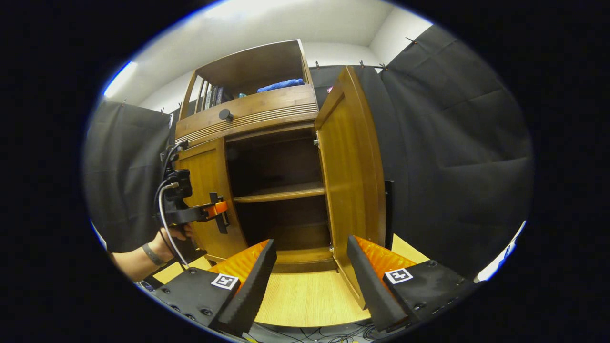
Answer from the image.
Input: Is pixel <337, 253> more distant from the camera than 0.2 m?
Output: Yes.
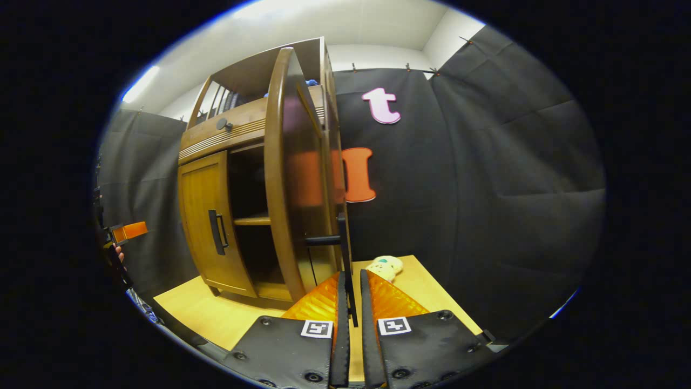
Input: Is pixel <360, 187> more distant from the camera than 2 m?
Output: No.
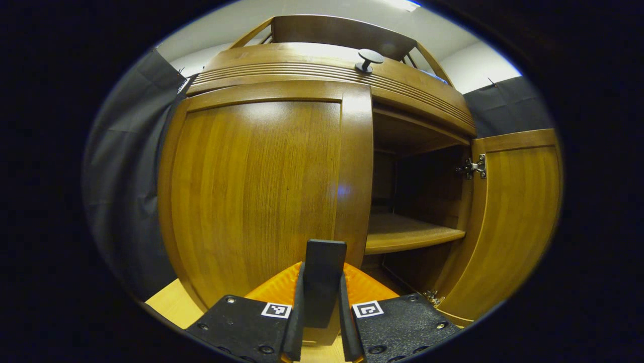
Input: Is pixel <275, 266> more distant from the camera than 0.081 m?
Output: Yes.
